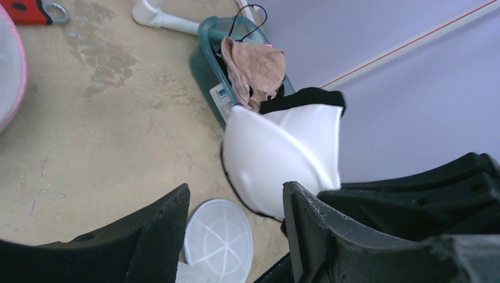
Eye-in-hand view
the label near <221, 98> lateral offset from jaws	left 54 mm
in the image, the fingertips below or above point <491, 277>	above
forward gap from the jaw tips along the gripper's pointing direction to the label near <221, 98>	312 mm
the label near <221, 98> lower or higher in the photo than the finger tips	higher
